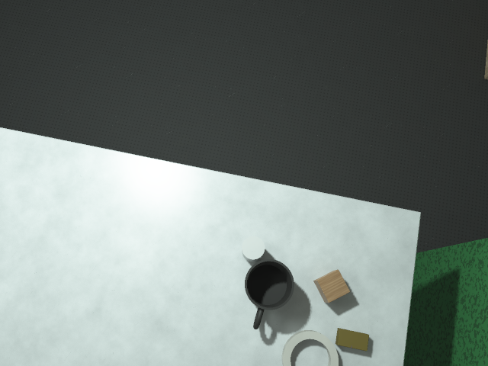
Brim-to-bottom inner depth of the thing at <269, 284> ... 7.4 cm
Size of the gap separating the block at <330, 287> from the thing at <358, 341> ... 5.3 cm
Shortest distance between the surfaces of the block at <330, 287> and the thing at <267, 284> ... 4.9 cm
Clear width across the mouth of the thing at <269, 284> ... 8.3 cm
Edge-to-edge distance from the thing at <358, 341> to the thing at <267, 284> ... 11.6 cm
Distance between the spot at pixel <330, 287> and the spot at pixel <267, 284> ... 12.4 cm
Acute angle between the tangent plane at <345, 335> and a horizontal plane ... 0°
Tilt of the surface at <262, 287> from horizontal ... 0°
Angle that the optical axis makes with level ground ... 76°
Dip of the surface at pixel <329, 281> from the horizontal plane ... 0°
